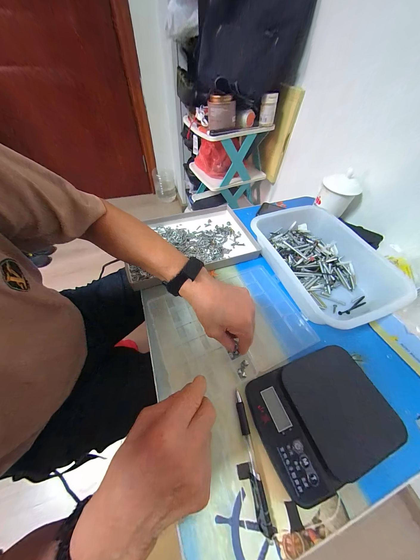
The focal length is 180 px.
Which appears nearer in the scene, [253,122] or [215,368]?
[215,368]

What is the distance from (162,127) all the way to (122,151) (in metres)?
0.30

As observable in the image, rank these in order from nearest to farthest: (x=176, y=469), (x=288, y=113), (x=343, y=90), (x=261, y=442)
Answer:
(x=176, y=469) → (x=261, y=442) → (x=343, y=90) → (x=288, y=113)

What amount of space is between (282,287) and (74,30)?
1.19 m

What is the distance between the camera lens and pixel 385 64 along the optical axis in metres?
0.50

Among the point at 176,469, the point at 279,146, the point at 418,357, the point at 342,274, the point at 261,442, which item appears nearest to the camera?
the point at 176,469

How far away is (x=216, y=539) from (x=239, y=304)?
0.25 m

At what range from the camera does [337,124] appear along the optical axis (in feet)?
2.02

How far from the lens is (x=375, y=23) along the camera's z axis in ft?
1.45

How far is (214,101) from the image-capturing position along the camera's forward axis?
22.09 inches

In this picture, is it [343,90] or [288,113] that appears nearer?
[343,90]

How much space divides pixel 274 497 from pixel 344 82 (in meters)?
0.95

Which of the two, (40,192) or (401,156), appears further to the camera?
(401,156)

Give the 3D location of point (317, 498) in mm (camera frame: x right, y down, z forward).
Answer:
(120, 246, 205)

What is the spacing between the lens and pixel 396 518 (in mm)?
543

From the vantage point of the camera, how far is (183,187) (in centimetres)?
133.4

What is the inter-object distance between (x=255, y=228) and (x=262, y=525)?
1.427 ft

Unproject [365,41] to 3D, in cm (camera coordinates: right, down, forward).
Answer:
(40.4, -61.9, 47.4)

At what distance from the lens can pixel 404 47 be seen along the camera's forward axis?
456 mm

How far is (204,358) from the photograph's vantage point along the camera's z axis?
301mm

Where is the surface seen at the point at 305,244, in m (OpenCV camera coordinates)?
(0.222, -0.082, 0.423)

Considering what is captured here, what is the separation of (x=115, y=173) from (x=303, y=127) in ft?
4.07

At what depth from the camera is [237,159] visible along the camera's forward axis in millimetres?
644
